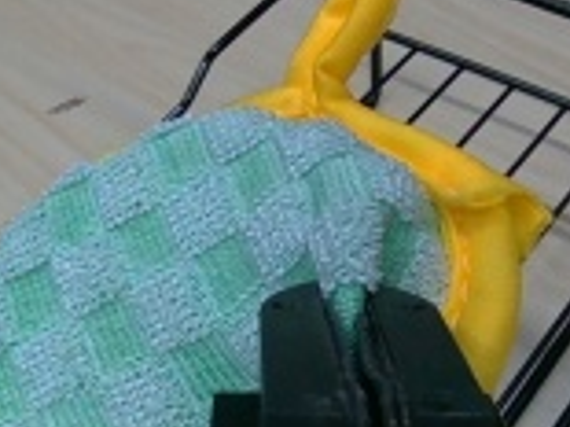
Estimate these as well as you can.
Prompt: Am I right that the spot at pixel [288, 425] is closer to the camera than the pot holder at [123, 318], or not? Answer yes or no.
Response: yes

